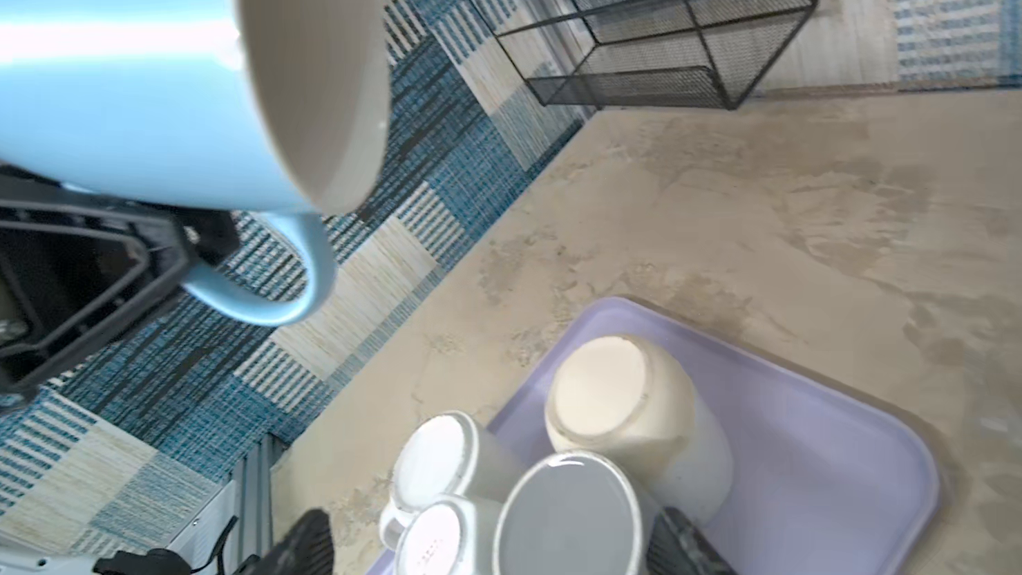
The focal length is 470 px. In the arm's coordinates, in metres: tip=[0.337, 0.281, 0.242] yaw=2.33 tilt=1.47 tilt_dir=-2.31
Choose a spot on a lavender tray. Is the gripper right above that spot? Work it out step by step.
Lavender tray: at (824, 516)
Spot straight below the gripper: below the image
Gap right in the image ≈ 0.065 m
Gap up in the image ≈ 0.086 m
Image right, in the arm's axes = (cos(yaw), sin(yaw)) = (cos(2.33), sin(2.33)) = (-0.688, 0.725)
Image up, in the arm's axes = (-sin(yaw), cos(yaw)) = (-0.725, -0.688)
Move = gap right · image right + gap up · image up = 0.065 · (-0.688, 0.725) + 0.086 · (-0.725, -0.688) = (-0.107, -0.012) m
Goal = tip + move = (0.337, 0.281) + (-0.107, -0.012) = (0.230, 0.269) m
Distance to move = √((-0.107)² + (-0.012)²) = 0.108 m
Lined up (within 0.02 m)? 0.108 ≥ 0.02, so no
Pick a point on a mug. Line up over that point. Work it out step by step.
Mug: at (137, 30)
Spot straight below the gripper: below the image
Gap right in the image ≈ -0.013 m
Gap up in the image ≈ 0.056 m
Image right, in the arm's axes = (cos(yaw), sin(yaw)) = (cos(2.33), sin(2.33)) = (-0.688, 0.725)
Image up, in the arm's axes = (-sin(yaw), cos(yaw)) = (-0.725, -0.688)
Move = gap right · image right + gap up · image up = -0.013 · (-0.688, 0.725) + 0.056 · (-0.725, -0.688) = (-0.032, -0.048) m
Goal = tip + move = (0.337, 0.281) + (-0.032, -0.048) = (0.305, 0.233) m
Distance to move = √((-0.032)² + (-0.048)²) = 0.058 m
Already lined up (within 0.02 m)? 0.058 ≥ 0.02, so no
